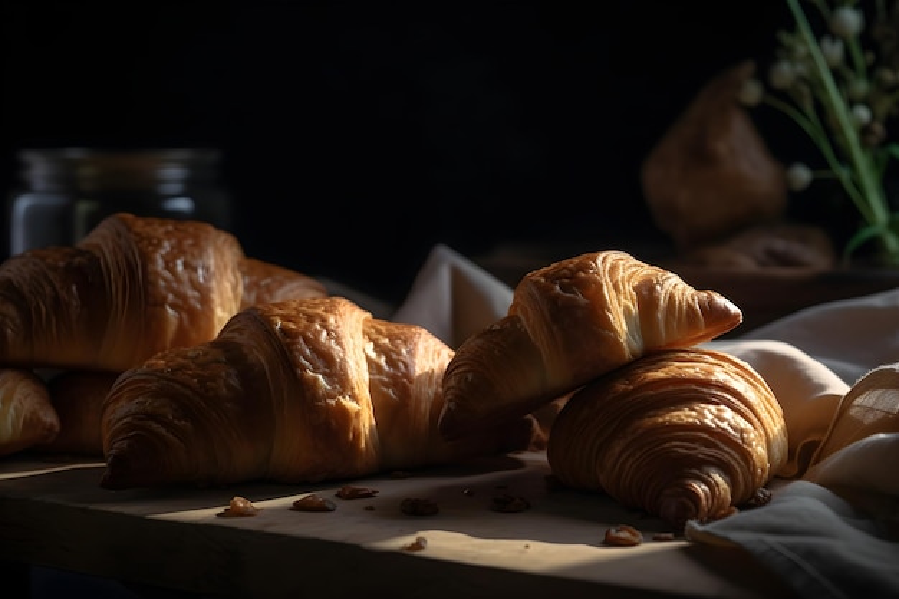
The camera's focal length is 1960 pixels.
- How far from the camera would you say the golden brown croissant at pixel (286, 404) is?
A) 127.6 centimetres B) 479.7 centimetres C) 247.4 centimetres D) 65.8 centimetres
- D)
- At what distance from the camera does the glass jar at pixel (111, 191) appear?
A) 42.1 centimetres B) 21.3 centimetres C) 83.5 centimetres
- C)
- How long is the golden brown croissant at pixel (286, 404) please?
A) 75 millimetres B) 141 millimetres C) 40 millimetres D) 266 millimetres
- B)
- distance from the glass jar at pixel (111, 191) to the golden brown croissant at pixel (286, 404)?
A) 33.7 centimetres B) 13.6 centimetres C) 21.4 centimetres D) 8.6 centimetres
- C)
